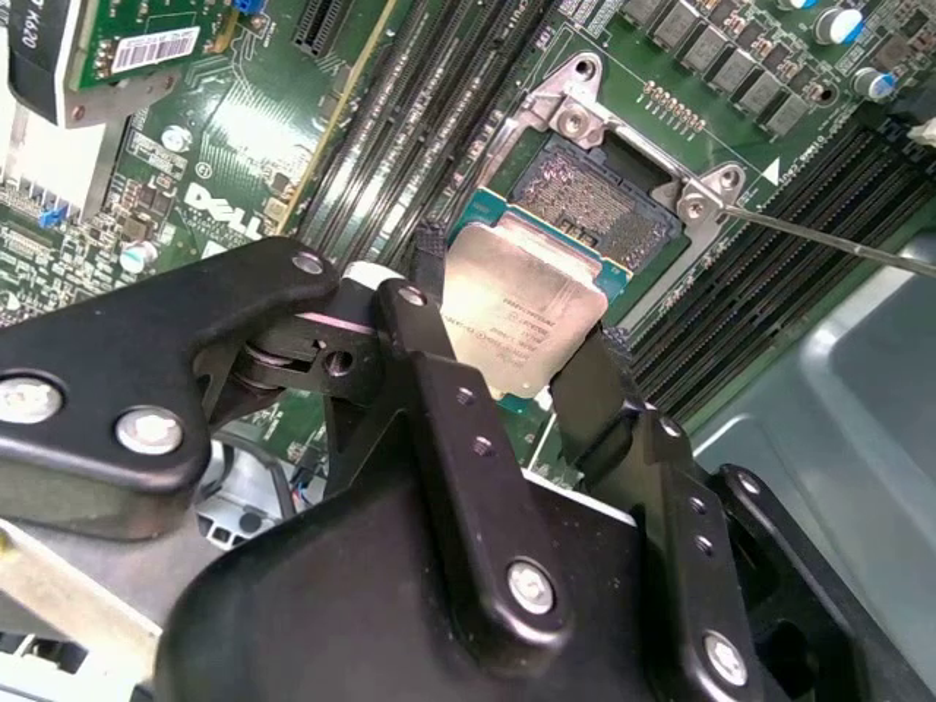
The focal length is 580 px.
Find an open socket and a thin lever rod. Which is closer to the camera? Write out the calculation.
Open socket: at (598, 199), depth ≈ 17.9 cm
Thin lever rod: at (818, 236), depth ≈ 14.0 cm
Comparison: 14.0 < 17.9
Closer: thin lever rod
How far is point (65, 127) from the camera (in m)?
0.113
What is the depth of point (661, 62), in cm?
16.0
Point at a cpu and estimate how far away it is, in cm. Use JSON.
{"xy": [521, 315], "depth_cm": 14.7}
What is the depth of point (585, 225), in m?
0.184
